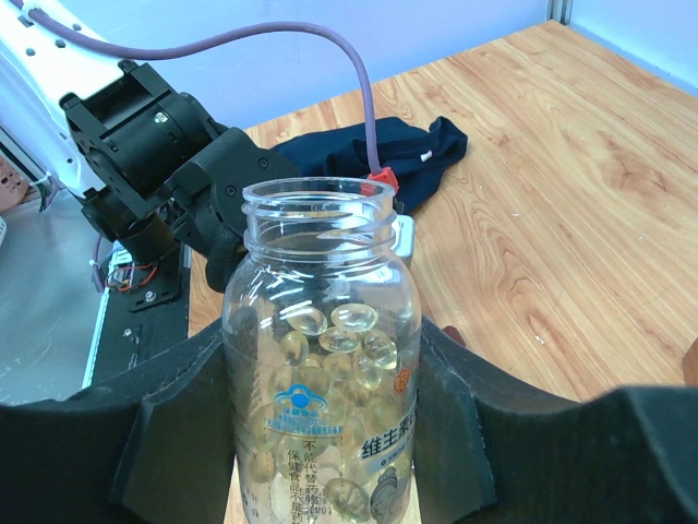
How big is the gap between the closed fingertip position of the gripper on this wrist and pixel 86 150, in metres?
0.24

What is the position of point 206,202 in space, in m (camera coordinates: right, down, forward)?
(-0.084, -0.034, 0.255)

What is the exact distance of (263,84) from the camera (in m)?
0.77

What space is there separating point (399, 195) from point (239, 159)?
30.7 cm

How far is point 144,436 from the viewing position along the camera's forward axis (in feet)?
0.22

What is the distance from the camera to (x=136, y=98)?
0.29 meters

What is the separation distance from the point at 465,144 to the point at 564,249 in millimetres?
209

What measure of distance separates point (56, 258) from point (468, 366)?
75.3 centimetres

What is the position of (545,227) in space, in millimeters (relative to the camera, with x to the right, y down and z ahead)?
(224, -35, 473)

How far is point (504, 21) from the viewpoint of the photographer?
2.579 feet

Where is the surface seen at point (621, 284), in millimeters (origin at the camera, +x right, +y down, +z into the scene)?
(266, 24, 406)

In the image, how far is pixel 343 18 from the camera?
0.73m

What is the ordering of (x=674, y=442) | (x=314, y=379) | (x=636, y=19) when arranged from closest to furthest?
(x=674, y=442) → (x=314, y=379) → (x=636, y=19)

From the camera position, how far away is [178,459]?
79 millimetres

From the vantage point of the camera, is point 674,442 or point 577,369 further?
point 577,369

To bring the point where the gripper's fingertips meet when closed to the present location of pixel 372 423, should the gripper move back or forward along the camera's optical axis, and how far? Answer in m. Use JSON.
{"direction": "back", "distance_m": 0.058}

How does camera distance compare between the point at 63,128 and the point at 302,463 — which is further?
the point at 63,128

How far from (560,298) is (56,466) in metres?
0.44

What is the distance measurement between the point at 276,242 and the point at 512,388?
0.05 meters

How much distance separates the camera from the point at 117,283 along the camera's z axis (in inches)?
23.06

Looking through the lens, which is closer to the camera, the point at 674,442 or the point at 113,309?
the point at 674,442

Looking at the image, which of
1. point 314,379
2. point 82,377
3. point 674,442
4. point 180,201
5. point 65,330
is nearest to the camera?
point 674,442

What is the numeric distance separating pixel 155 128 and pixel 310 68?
559 millimetres

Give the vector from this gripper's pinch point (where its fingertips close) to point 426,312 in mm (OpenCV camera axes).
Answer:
(90, 36, 290)

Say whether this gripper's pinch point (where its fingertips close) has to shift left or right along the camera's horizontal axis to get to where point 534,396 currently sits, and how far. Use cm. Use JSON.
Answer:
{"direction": "right", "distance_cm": 3.8}

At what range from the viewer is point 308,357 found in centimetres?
8.6

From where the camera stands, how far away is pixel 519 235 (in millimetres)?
474
